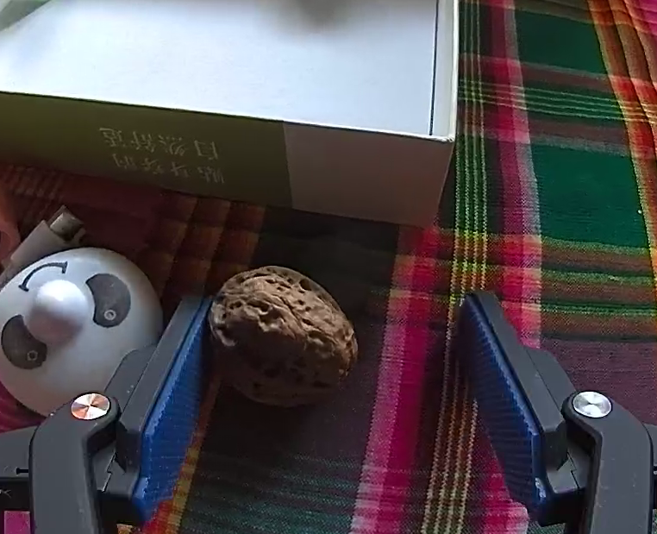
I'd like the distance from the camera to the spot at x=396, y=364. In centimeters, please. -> 12.6 centimetres
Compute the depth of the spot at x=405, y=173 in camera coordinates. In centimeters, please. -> 12.1 centimetres
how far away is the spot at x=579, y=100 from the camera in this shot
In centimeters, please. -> 16.6 centimetres
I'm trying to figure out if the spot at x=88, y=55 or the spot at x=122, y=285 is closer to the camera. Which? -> the spot at x=122, y=285
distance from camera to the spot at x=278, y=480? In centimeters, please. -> 11.3 centimetres
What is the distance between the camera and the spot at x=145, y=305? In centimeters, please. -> 11.7 centimetres
